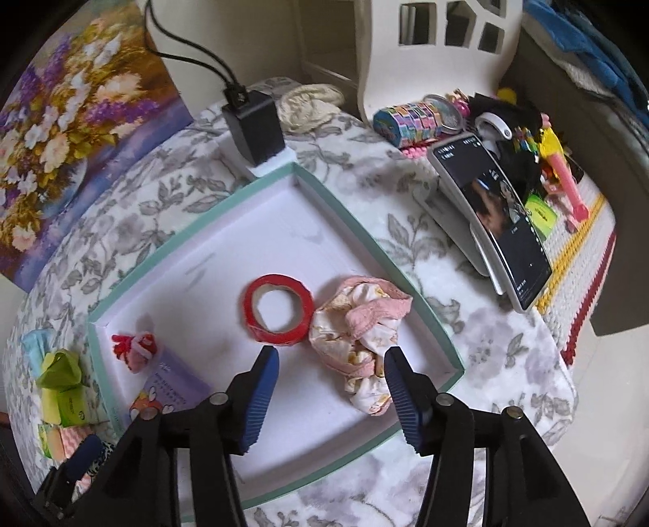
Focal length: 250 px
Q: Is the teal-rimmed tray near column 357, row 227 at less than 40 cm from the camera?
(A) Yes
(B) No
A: A
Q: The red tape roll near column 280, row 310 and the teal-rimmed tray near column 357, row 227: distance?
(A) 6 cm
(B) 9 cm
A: B
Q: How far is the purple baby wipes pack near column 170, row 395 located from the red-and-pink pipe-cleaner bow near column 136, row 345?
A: 6 cm
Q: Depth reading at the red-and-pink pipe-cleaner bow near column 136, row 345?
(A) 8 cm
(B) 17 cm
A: B
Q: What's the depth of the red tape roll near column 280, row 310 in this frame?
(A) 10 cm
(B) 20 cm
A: B
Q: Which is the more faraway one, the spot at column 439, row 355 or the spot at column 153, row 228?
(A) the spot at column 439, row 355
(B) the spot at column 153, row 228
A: B
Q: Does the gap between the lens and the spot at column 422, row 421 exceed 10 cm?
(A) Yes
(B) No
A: B
